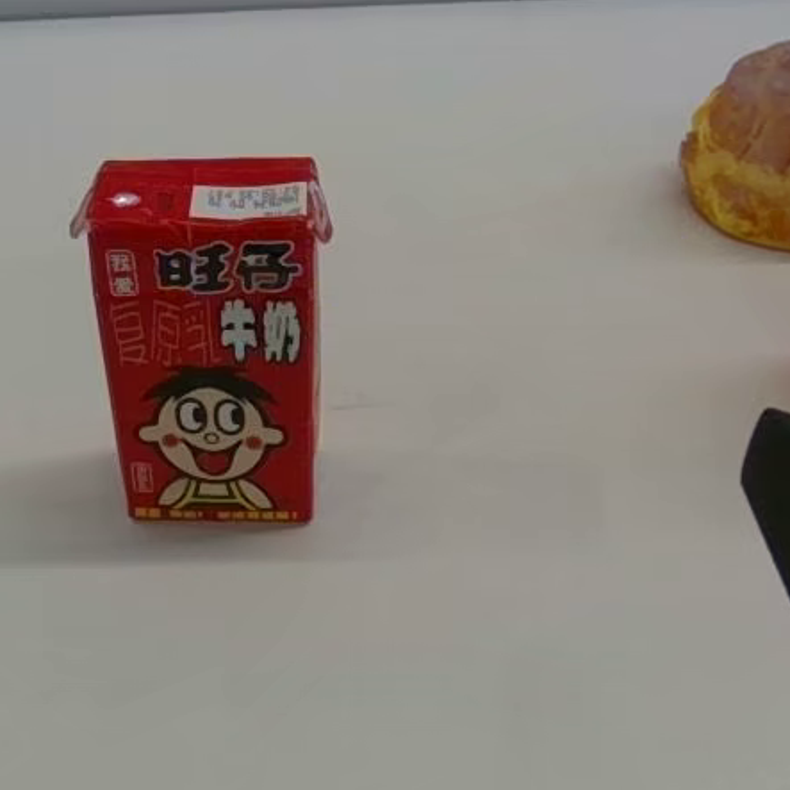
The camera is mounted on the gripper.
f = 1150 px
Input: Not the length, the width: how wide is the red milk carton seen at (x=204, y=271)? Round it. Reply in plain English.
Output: roughly 5 centimetres
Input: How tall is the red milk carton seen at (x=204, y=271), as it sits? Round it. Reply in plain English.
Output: It stands 9 centimetres high.
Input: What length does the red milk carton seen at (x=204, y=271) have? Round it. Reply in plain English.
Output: I'd put the red milk carton seen at (x=204, y=271) at 9 centimetres.
